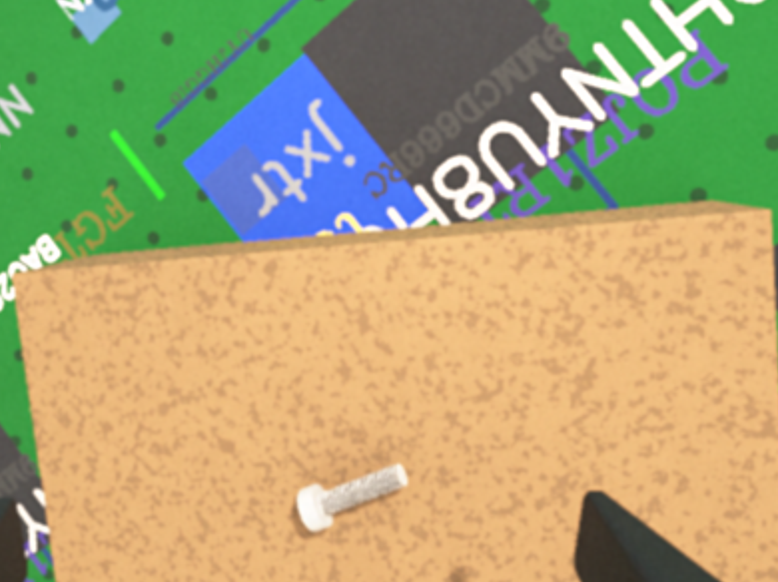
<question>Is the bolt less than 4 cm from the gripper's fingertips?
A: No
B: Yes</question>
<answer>A: No</answer>
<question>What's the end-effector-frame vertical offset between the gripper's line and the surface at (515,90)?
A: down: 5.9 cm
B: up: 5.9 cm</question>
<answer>B: up: 5.9 cm</answer>
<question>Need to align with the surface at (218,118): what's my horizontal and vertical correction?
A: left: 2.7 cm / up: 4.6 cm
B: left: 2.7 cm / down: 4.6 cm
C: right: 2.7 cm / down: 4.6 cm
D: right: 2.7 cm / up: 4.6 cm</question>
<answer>A: left: 2.7 cm / up: 4.6 cm</answer>
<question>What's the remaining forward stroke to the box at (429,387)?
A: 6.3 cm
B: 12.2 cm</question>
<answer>A: 6.3 cm</answer>
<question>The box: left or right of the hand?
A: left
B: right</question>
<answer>B: right</answer>
